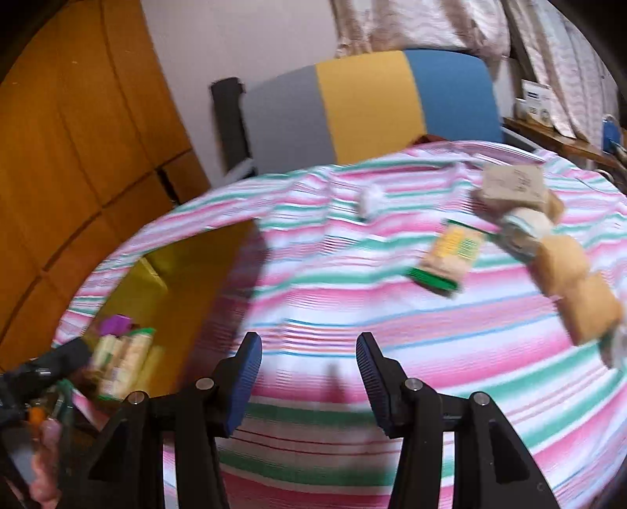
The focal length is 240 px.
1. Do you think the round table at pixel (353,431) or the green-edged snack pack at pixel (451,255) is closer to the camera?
round table
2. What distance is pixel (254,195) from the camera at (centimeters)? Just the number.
51.4
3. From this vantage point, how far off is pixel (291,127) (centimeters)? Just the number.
86.8
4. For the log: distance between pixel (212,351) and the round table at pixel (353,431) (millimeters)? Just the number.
125
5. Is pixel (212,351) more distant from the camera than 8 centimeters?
Yes
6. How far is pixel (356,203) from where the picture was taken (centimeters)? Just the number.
36.7
